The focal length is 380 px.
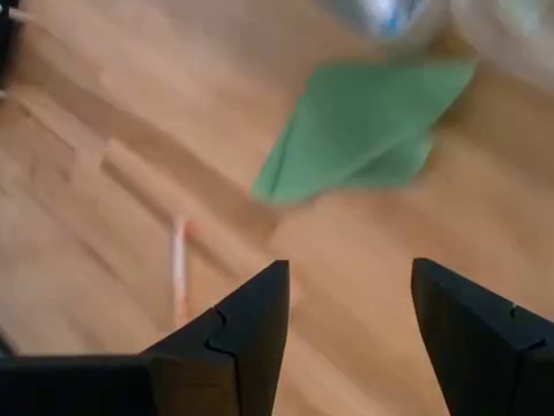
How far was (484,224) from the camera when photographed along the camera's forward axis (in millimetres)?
260

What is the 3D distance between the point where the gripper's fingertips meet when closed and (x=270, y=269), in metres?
0.027

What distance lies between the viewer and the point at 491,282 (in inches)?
10.23

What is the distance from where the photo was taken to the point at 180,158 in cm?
39.8

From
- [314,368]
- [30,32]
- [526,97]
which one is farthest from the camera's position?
[30,32]

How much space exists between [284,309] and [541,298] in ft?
0.793

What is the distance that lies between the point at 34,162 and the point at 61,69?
12.6 cm

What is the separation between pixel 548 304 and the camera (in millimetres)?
242

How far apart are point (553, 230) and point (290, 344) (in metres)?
0.239

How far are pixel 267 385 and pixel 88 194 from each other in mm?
453

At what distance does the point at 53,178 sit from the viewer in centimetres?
50.2

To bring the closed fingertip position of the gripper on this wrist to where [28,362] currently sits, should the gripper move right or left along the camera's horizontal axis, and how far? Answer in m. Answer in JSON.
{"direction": "left", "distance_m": 0.047}

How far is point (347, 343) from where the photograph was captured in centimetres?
32.1

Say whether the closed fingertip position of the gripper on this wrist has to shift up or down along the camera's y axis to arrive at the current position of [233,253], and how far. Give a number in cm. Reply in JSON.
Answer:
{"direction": "down", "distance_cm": 2.6}

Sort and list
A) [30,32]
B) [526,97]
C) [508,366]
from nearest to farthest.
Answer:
[508,366] < [526,97] < [30,32]

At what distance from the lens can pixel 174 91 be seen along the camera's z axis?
394mm

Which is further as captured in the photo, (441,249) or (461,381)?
(441,249)

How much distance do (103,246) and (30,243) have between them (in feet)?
0.463

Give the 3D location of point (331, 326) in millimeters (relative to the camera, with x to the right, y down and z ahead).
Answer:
(49, 105, 327)

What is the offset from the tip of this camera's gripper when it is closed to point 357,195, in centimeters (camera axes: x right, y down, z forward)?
(4.4, -2.8, 20.0)

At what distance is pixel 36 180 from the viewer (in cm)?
52.0

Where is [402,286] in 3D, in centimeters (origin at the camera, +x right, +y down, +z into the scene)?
(10.2, 6.3, 29.3)

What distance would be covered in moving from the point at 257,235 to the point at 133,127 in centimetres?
19.2

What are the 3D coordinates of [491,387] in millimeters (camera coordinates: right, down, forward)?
(38, 32, 62)

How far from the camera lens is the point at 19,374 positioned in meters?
0.037

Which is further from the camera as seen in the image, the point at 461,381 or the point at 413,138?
the point at 413,138

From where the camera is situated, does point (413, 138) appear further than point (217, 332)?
Yes
